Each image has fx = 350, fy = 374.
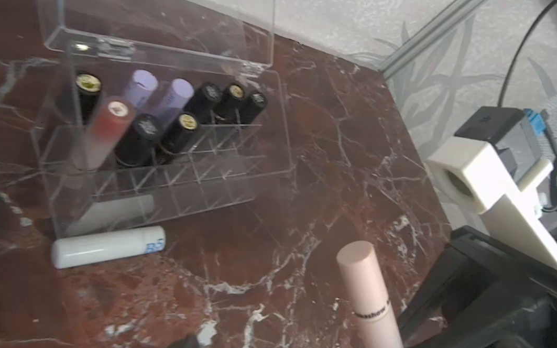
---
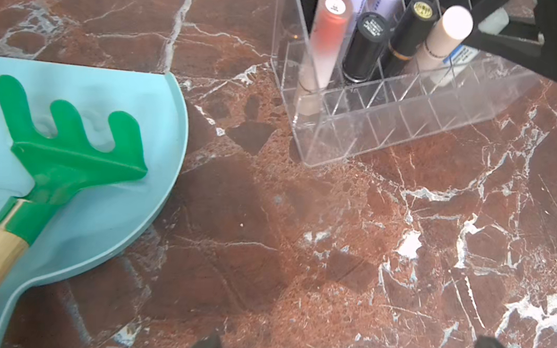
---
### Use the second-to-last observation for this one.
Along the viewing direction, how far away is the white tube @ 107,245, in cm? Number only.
28.4

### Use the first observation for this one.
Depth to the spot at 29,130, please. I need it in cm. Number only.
30.6

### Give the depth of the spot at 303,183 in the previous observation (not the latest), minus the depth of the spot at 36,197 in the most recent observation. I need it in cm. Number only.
26.1

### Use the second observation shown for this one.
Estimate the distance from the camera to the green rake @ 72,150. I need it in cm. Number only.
22.2

